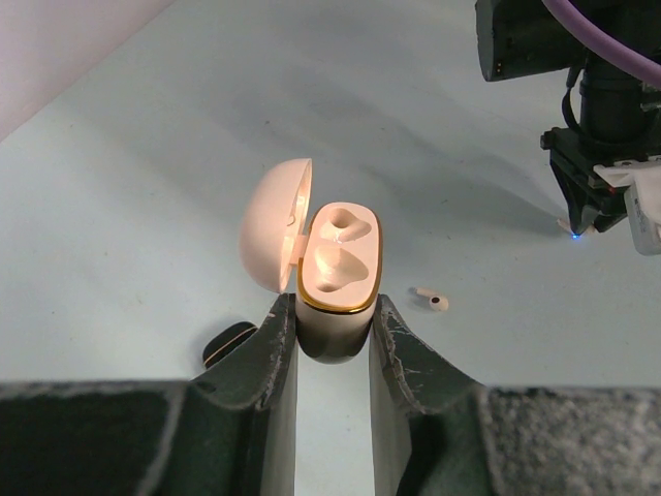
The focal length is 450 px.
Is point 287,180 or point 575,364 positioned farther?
point 575,364

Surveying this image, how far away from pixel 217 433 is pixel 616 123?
31.4 centimetres

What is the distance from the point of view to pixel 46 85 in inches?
21.36

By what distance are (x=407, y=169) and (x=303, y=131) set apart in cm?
12.2

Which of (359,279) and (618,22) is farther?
(618,22)

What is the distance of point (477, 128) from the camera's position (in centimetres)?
45.6

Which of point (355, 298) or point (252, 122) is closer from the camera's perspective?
point (355, 298)

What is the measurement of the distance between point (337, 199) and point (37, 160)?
350mm

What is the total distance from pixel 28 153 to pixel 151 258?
22.3 centimetres

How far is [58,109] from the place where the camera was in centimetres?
54.1

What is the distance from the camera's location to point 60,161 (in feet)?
1.66

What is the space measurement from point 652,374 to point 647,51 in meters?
0.25

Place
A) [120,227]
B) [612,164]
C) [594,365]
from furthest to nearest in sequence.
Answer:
[120,227] > [594,365] > [612,164]

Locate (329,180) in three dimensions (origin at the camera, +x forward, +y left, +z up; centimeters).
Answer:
(45.2, 0.0, 6.9)

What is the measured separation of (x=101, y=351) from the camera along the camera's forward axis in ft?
1.34

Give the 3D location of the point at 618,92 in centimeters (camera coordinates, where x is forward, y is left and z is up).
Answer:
(26.3, -17.5, 9.5)

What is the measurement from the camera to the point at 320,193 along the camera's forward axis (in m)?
0.45

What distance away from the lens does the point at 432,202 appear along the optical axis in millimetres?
428

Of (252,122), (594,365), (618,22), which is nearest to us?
(618,22)

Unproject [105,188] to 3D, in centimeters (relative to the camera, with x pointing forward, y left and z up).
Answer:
(48.3, 24.1, 6.4)

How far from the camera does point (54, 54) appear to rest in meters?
0.53

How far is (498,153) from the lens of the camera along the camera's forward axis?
17.36 inches

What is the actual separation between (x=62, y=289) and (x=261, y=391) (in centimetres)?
44.0
